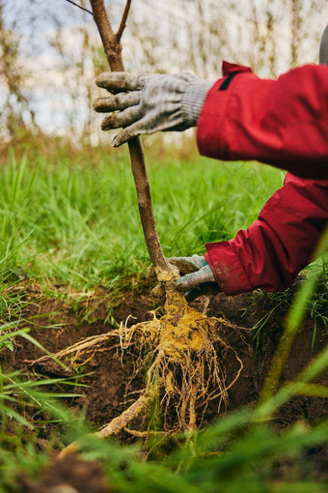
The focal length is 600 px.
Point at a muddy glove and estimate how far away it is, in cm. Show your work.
Location: (150, 102)
Opposite edges: (94, 107), (205, 98)
Size in pixels = sqrt((205 - 94)^2 + (107 - 98)^2) = 111 px
Actual size: about 16.7 cm
Distance from the camera = focal length * actual size / size in pixels = 600 * 16.7 / 111 = 90.3 cm
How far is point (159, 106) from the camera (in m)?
0.890
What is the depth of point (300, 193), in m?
1.027
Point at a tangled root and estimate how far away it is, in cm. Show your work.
Location: (171, 365)
Opposite edges: (65, 454), (213, 317)
Size in pixels = sqrt((213 - 65)^2 + (454 - 317)^2) = 202 px
Actual size: about 36.4 cm
Distance from the camera = focal length * actual size / size in pixels = 600 * 36.4 / 202 = 108.1 cm
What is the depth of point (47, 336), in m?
1.178
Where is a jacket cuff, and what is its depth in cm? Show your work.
Location: (227, 269)
Opposite edges: (211, 243), (241, 292)
Size in pixels = sqrt((241 - 211)^2 + (292 - 243)^2) = 57 px
Actual size: about 10.1 cm
Distance from the camera = focal length * actual size / size in pixels = 600 * 10.1 / 57 = 106.3 cm
